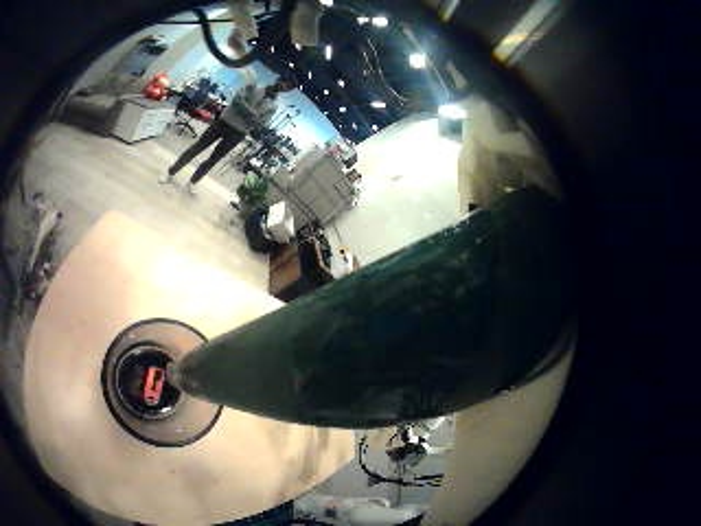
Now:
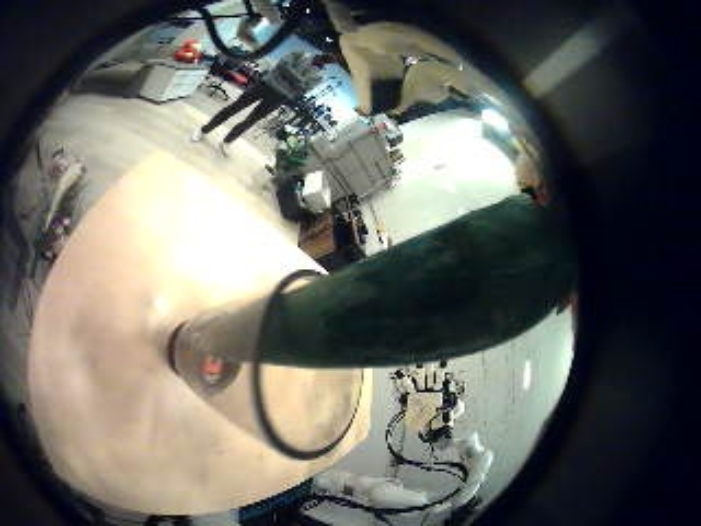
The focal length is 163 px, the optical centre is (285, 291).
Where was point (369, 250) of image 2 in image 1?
[334, 271]
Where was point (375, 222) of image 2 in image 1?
[340, 243]
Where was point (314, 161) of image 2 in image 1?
[275, 192]
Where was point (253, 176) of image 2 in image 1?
[219, 213]
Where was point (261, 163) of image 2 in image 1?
[227, 199]
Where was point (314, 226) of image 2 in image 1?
[281, 255]
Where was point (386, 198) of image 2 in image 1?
[350, 217]
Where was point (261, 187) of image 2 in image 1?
[228, 222]
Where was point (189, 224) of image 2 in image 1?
[135, 276]
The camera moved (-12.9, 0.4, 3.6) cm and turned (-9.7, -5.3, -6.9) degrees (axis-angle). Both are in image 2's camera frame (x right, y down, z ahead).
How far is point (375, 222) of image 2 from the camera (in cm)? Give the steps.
Match in image 1: (340, 243)
Lens distortion: too large to triangulate
Depth by eye ≈ 177.7 cm
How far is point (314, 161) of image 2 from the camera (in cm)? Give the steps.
Match in image 1: (275, 192)
Lens distortion: too large to triangulate
Depth by eye ≈ 163.2 cm
